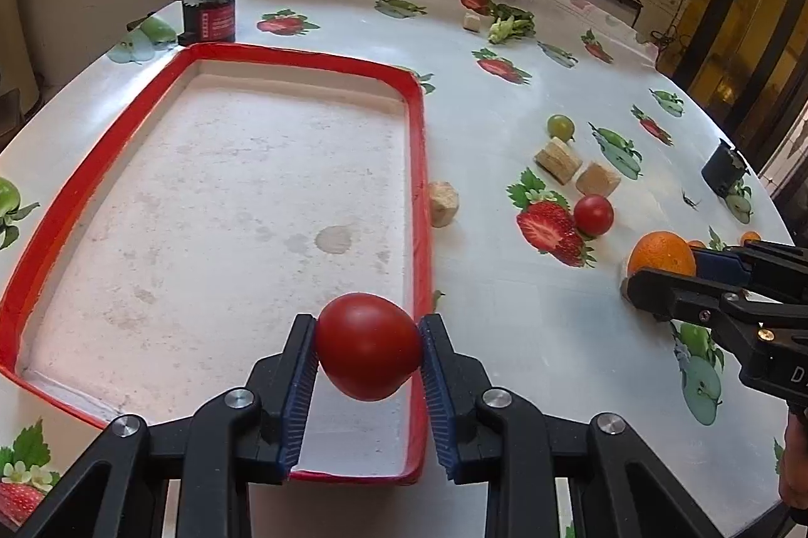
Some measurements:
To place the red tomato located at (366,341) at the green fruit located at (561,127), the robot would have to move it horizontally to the right in the image.
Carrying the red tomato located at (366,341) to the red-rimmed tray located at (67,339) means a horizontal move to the left in the frame.
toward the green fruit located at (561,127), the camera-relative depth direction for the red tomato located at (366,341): farther
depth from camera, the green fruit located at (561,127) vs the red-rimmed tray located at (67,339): farther
